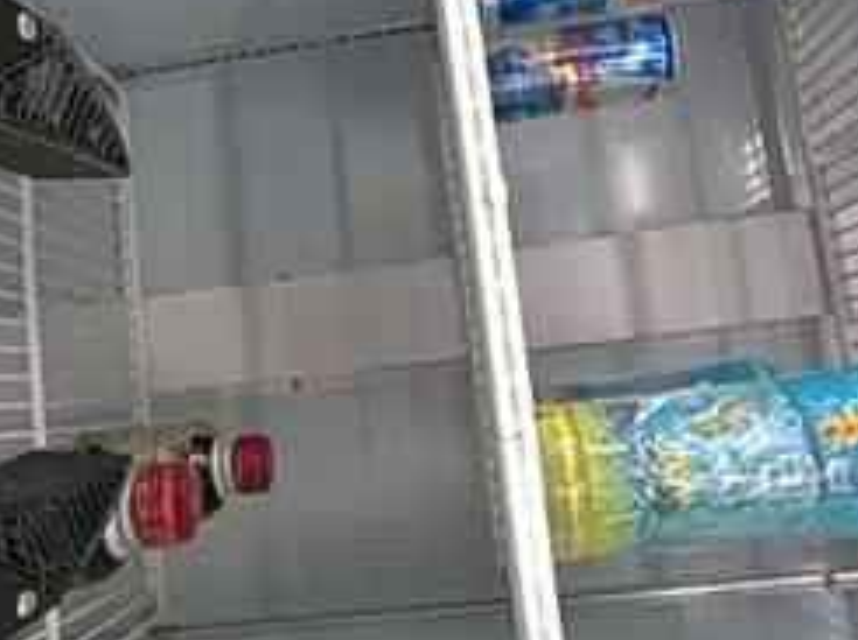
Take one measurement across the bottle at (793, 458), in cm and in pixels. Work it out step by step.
Actual size ≈ 6.3 cm
Endpoints: (787, 377), (800, 534)
Size in the image = √((800 - 787)² + (534 - 377)²) = 158 px
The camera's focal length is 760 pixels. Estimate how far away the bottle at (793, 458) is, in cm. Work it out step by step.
Distance from the camera = focal length · actual size / size in the image = 760 · 6.3 / 158 = 30.3 cm
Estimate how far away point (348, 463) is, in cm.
63.2
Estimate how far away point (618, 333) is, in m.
0.600
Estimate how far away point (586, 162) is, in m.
0.637
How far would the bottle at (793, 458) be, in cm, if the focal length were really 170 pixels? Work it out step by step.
Distance from the camera = focal length · actual size / size in the image = 170 · 6.3 / 158 = 6.8 cm
